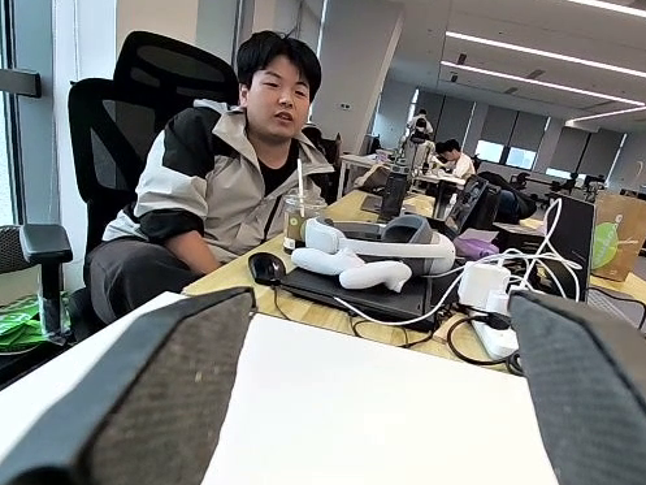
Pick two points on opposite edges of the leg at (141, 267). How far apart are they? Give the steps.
Physical span ≈ 18.6 cm
Edge pixels: (90, 290), (171, 254)
Apparent span = sqrt((171 - 90)^2 + (290 - 254)^2) = 89 px
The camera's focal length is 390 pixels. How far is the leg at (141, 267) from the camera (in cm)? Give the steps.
Depth = focal length * physical span / apparent span = 390 * 18.6 / 89 = 81.5 cm
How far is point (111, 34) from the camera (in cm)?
120.8
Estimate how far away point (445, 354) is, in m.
0.587
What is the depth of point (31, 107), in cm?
131.8
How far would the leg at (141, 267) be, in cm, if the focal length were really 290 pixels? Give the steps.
Depth = focal length * physical span / apparent span = 290 * 18.6 / 89 = 60.6 cm
